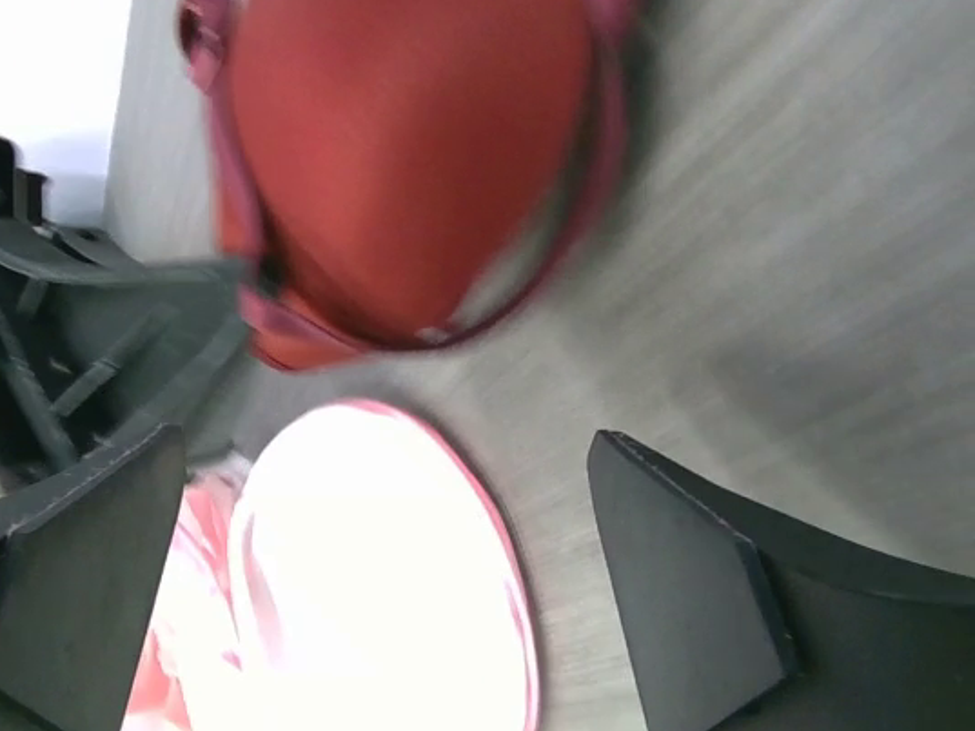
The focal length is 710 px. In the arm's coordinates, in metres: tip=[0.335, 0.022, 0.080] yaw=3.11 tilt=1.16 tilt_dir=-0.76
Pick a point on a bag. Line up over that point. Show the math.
Bag: at (374, 612)
Going straight down, the gripper lands at: (615, 399)
Error right in the image ~ -0.109 m
Error up in the image ~ -0.118 m
Image right, in the arm's axes = (cos(yaw), sin(yaw)) = (cos(3.11), sin(3.11)) = (-1.000, 0.032)
Image up, in the arm's axes = (-sin(yaw), cos(yaw)) = (-0.032, -1.000)
Move = error right * image right + error up * image up = -0.109 * (-1.000, 0.032) + (-0.118) * (-0.032, -1.000) = (0.113, 0.115) m
Goal = tip + move = (0.335, 0.022) + (0.113, 0.115) = (0.448, 0.137) m
Length of the move = sqrt(0.113**2 + 0.115**2) = 0.161 m
Already lined up (within 0.02 m)? 0.161 >= 0.02, so no
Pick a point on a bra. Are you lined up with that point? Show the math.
Bra: at (414, 124)
Going straight down, the gripper lands at: (615, 399)
Error right in the image ~ -0.010 m
Error up in the image ~ 0.066 m
Image right, in the arm's axes = (cos(yaw), sin(yaw)) = (cos(3.11), sin(3.11)) = (-1.000, 0.032)
Image up, in the arm's axes = (-sin(yaw), cos(yaw)) = (-0.032, -1.000)
Move = error right * image right + error up * image up = -0.010 * (-1.000, 0.032) + 0.066 * (-0.032, -1.000) = (0.008, -0.066) m
Goal = tip + move = (0.335, 0.022) + (0.008, -0.066) = (0.343, -0.044) m
Length of the move = sqrt(0.008**2 + (-0.066)**2) = 0.066 m
Lined up (within 0.02 m)? 0.066 >= 0.02, so no
